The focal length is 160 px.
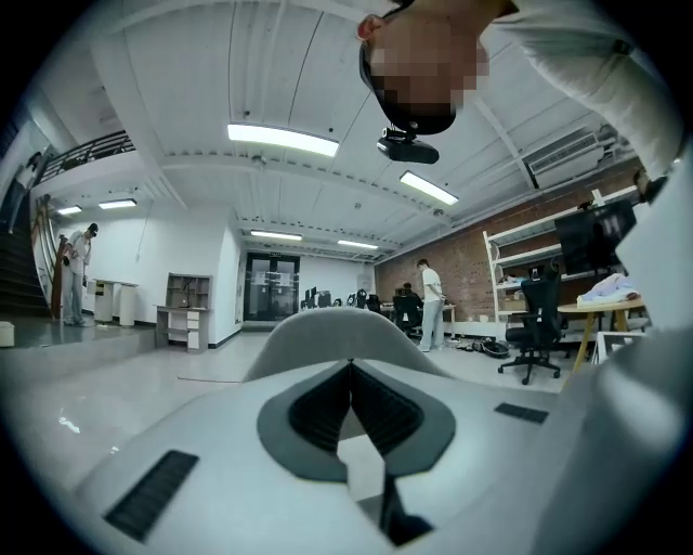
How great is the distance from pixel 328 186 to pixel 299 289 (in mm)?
2972

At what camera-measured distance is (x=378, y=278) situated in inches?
243.93

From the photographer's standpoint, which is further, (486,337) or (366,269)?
(366,269)

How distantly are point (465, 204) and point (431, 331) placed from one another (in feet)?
9.237

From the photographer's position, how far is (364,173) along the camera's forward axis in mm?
2409

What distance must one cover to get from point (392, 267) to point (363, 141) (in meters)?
4.257

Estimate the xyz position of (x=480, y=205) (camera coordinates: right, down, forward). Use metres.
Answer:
(2.984, -1.653, 2.922)

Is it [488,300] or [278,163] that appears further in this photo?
[488,300]

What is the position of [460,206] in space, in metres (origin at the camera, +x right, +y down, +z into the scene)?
(2.527, -1.618, 3.077)

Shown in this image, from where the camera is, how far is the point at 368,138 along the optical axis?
1.745 meters

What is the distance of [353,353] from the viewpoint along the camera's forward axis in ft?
1.001

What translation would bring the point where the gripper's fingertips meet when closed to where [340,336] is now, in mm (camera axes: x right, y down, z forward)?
(-24, 63, 205)

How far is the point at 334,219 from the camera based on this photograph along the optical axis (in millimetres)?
3894

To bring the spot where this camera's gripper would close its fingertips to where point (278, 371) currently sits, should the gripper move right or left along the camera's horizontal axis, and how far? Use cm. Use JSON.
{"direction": "left", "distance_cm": 12.4}

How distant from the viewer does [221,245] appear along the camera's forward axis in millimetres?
2653

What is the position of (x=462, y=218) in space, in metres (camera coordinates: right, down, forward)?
(2.809, -1.471, 3.396)

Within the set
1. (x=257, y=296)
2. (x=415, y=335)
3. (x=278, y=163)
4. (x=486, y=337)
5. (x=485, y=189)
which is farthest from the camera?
(x=257, y=296)

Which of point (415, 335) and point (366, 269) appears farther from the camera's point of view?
point (366, 269)

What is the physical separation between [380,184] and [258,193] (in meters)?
2.313

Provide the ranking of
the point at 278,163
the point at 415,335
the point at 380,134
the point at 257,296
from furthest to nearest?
the point at 257,296
the point at 415,335
the point at 278,163
the point at 380,134

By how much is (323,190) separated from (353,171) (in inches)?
28.23

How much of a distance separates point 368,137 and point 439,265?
11.286 ft

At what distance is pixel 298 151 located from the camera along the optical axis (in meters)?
1.895

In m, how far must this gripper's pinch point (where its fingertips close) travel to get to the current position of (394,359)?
0.237

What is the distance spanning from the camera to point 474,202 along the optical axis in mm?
2838

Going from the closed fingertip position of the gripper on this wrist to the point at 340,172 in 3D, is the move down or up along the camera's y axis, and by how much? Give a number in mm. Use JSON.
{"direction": "up", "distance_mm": 1764}

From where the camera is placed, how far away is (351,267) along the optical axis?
207.92 inches
